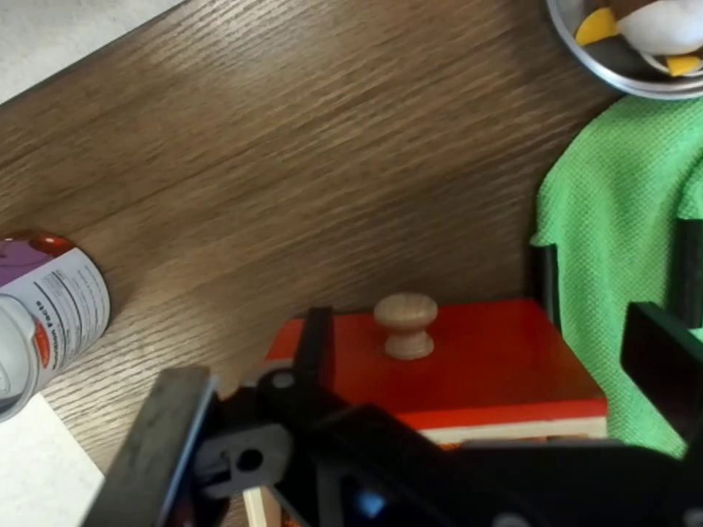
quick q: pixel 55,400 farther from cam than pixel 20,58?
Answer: yes
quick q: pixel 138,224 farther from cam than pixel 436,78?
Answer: yes
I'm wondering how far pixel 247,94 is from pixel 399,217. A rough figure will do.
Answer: approximately 8 cm
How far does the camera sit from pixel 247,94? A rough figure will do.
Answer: approximately 23 cm
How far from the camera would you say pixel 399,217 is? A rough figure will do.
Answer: approximately 24 cm
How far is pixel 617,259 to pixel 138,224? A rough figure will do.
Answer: approximately 22 cm
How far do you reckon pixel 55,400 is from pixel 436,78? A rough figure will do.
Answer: approximately 26 cm
